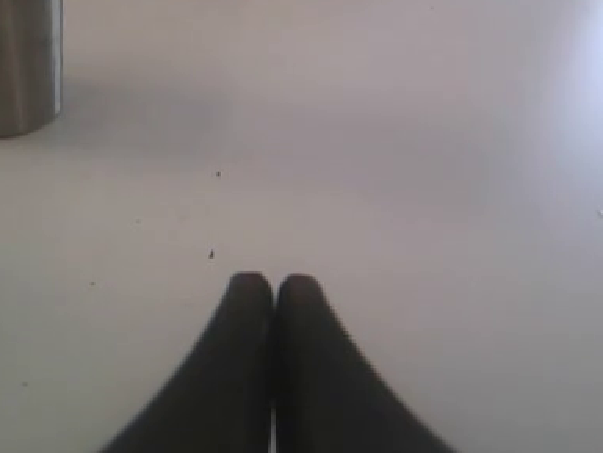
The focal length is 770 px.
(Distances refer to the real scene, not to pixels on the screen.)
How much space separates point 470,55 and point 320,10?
0.376 feet

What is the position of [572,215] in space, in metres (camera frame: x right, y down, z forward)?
(0.138, -0.006, 0.403)

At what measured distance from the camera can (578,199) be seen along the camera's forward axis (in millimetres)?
414

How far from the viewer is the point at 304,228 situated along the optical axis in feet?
1.23

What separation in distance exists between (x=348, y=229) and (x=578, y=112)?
19.5 cm

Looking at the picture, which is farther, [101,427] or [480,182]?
[480,182]

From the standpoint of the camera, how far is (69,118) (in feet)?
1.39

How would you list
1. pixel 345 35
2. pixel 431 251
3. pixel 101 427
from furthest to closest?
1. pixel 345 35
2. pixel 431 251
3. pixel 101 427

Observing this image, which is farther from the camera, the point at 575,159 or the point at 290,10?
the point at 290,10

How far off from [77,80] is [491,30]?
0.30 meters

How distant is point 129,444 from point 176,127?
1.193ft

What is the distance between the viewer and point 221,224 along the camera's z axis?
369 millimetres

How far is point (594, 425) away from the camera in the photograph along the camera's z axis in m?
0.31

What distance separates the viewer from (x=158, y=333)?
0.32 metres

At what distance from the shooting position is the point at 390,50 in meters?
0.52

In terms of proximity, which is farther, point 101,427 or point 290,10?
point 290,10

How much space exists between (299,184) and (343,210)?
0.094 ft

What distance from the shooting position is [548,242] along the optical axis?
0.39 m

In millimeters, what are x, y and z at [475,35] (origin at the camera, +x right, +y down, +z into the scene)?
(125, -137, 549)

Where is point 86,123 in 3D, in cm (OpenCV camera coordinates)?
(-11.9, -5.7, 42.2)

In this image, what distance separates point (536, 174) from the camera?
1.402ft

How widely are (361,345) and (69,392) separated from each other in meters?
0.12

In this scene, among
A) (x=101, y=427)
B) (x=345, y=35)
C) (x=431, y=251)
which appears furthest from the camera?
(x=345, y=35)
